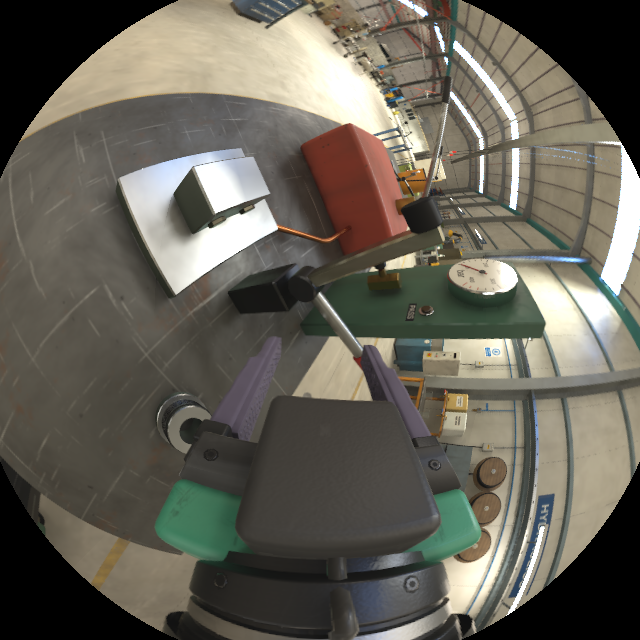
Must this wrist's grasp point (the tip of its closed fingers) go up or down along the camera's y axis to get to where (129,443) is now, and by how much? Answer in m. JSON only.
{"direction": "down", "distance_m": 0.119}

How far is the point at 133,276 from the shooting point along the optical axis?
6.55 inches

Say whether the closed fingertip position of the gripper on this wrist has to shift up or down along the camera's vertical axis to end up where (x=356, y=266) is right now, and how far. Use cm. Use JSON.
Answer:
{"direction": "up", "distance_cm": 7.1}

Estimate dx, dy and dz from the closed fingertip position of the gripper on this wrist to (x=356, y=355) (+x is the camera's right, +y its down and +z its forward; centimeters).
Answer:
(4.4, 2.0, 9.2)

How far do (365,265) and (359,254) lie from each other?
0.035 ft

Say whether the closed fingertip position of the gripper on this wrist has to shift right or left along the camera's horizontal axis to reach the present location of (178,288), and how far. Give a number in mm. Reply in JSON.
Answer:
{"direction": "left", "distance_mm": 155}

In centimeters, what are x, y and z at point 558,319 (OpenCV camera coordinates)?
(619.7, -1.3, 291.6)

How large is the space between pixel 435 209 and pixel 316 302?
0.503 feet

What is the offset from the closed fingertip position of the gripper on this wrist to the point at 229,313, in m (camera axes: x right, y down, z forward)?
(-0.129, -0.034, 0.113)

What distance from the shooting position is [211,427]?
0.065 meters

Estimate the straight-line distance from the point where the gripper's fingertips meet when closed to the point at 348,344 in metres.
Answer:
0.092

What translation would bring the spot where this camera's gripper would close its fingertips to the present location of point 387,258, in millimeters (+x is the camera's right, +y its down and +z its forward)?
(53, -74, -7)

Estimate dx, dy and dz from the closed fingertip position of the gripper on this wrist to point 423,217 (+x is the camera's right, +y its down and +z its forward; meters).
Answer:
(0.070, -0.095, -0.045)

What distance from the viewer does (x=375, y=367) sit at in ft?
0.426

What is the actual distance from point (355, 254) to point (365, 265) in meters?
0.013

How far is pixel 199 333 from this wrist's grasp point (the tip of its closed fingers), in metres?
0.173

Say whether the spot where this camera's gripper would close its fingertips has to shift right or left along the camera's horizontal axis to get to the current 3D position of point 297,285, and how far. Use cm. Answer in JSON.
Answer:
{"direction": "left", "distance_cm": 2.5}

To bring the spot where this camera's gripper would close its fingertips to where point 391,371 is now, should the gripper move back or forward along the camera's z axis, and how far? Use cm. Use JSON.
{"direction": "back", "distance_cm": 4.2}

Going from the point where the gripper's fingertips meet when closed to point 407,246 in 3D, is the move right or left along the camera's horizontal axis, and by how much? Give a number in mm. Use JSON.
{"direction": "right", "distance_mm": 66}

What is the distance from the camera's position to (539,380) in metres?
2.093
